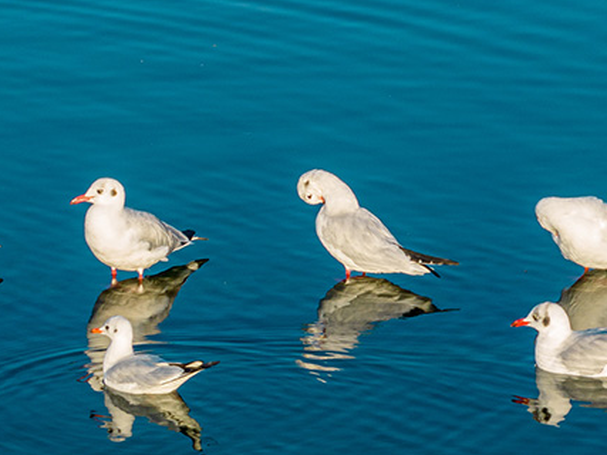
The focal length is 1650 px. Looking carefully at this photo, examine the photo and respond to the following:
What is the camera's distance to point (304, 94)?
2359 centimetres

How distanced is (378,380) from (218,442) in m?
2.00

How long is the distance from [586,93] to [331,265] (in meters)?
6.33

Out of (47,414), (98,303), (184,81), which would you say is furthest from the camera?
(184,81)

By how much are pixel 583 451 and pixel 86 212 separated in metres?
7.59

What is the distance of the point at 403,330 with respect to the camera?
17.0 meters

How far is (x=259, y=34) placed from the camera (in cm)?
2575

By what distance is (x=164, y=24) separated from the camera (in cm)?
2608

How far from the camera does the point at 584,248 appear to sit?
59.9ft

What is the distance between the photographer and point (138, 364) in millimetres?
15142

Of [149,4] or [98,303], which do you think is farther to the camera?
[149,4]

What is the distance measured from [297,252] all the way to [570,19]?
8780mm

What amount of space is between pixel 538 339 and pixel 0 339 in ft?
17.5

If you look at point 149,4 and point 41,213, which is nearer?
point 41,213

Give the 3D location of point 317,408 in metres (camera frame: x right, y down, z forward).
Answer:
(0.13, 1.66, 15.07)

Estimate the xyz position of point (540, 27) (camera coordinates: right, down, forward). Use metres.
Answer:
(3.67, -3.08, 25.63)

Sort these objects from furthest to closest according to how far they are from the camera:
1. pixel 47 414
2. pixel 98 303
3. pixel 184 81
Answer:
pixel 184 81
pixel 98 303
pixel 47 414

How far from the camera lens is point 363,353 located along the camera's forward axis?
53.6ft

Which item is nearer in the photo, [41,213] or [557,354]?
[557,354]

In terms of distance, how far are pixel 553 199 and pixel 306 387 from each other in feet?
14.3

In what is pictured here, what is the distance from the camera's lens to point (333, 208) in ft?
61.6

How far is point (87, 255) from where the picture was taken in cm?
1892

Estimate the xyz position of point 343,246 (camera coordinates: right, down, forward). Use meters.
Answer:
(0.44, 0.21, 18.32)
